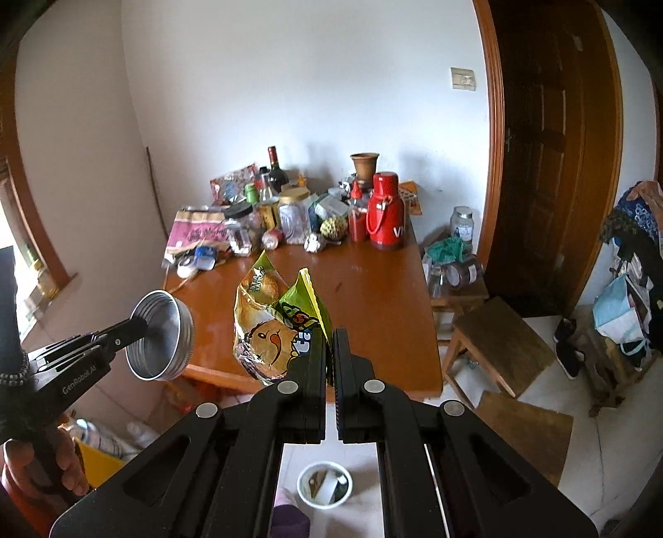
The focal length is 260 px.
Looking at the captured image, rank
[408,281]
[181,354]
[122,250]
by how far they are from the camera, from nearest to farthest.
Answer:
[181,354], [408,281], [122,250]

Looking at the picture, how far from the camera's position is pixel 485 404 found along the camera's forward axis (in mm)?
521

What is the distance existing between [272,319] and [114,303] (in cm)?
115.7

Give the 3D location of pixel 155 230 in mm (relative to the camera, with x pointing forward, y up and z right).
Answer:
(1098, 223, -880)

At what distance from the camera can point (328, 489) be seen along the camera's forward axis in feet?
2.196

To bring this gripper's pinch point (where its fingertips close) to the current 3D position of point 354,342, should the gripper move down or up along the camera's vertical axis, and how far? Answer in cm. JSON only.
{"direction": "down", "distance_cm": 8.9}

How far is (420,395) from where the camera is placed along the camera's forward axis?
1.126 ft

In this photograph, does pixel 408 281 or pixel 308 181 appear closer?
pixel 408 281

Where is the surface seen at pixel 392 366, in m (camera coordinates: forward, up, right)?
(0.391, -0.153, 0.110)

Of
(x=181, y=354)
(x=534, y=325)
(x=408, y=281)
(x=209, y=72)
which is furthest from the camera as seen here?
(x=534, y=325)

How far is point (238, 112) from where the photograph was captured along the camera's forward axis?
814 mm

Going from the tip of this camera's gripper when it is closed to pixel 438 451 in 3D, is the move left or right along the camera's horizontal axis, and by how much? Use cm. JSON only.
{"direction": "right", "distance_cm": 3.3}

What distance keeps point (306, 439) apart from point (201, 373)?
0.469 m

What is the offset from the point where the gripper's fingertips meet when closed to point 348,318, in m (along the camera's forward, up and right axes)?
(0.367, -0.053, 0.044)

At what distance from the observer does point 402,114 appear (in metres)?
0.739

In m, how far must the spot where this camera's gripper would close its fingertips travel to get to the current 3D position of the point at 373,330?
0.350

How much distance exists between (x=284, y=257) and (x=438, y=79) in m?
0.809

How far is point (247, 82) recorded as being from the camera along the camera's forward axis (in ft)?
2.410

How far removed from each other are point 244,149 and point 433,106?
2.446ft

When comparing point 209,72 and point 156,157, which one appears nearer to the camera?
point 209,72

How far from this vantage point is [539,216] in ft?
4.102

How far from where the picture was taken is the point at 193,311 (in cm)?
57.9

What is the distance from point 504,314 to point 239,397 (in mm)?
1227

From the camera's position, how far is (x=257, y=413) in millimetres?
65

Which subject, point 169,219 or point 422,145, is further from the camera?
point 169,219

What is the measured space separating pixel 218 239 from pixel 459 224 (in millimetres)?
874

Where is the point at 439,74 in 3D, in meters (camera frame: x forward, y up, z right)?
(0.609, 0.685, 0.393)
